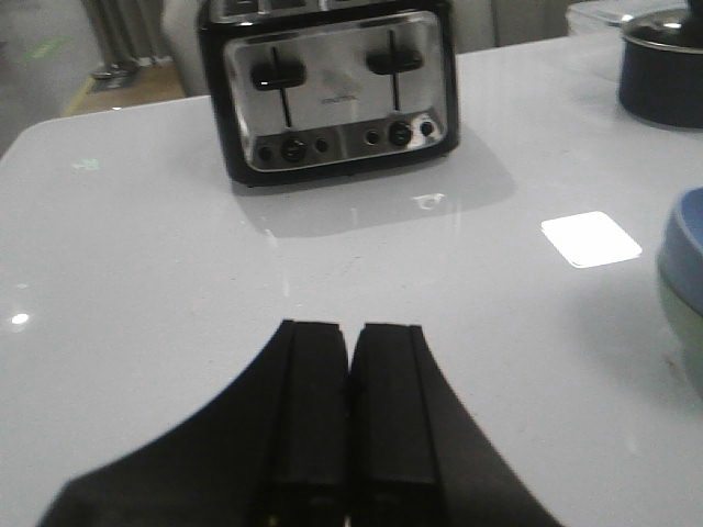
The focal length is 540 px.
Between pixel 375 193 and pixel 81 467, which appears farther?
pixel 375 193

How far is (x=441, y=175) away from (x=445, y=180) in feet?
0.047

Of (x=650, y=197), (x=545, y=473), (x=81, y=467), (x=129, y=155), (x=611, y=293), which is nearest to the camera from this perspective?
(x=545, y=473)

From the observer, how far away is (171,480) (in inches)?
2.51

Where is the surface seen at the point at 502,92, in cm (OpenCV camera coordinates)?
(21.2, -20.7, 76.6)

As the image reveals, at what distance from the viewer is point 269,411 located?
8.1 centimetres

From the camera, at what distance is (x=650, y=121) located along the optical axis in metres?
0.646

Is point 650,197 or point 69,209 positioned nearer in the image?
point 650,197

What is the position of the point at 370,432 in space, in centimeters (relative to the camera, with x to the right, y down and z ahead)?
(0.3, 2.9, 8.0)

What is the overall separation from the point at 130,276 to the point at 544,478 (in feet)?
1.227

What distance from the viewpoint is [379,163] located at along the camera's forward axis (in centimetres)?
58.2

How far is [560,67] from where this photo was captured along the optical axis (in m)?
0.824

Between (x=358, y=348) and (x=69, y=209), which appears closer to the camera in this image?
(x=358, y=348)

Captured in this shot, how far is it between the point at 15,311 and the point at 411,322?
33.6 centimetres

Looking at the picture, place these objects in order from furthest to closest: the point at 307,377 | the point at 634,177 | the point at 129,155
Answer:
the point at 129,155, the point at 634,177, the point at 307,377

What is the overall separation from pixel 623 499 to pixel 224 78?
1.509 ft

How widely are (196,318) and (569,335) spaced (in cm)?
28.2

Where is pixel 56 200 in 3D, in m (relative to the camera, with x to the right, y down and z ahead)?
(-0.341, -0.045, 0.625)

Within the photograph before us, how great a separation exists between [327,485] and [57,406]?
36.8 centimetres

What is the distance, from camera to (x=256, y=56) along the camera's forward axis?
0.514m

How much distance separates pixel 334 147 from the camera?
568mm

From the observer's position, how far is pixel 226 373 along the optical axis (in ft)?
1.246

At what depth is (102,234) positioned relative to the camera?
0.554 meters
